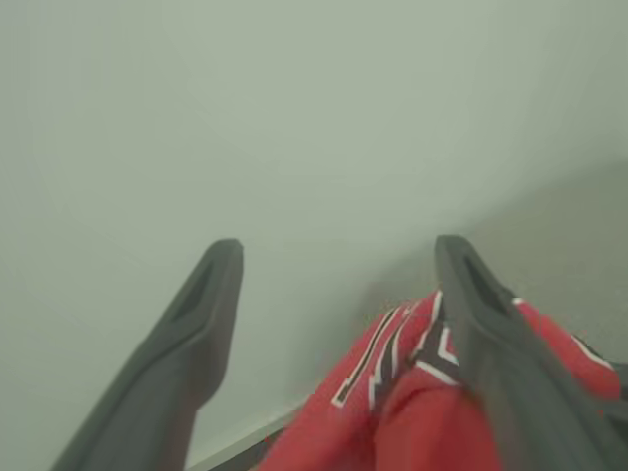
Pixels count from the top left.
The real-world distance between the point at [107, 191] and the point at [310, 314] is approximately 35 cm.
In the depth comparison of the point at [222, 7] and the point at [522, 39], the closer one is the point at [222, 7].
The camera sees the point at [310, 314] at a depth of 75 cm.
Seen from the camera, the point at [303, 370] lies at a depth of 78 cm.
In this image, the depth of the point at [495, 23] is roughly 76 cm.
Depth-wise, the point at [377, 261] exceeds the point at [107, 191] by 27 cm.
